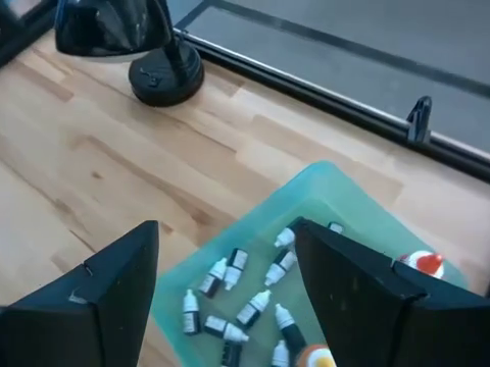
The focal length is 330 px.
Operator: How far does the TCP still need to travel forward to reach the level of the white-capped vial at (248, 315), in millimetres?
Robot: About 197 millimetres.
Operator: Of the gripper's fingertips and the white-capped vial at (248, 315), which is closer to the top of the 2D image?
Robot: The gripper's fingertips.
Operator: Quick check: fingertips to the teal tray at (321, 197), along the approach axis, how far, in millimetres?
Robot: About 299 millimetres.
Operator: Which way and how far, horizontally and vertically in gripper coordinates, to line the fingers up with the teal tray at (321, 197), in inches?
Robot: Right: 5.6 inches, then down: 4.5 inches.
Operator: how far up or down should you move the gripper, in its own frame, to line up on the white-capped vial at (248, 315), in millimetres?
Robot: Down: 213 millimetres.
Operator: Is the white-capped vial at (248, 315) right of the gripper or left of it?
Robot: Right.
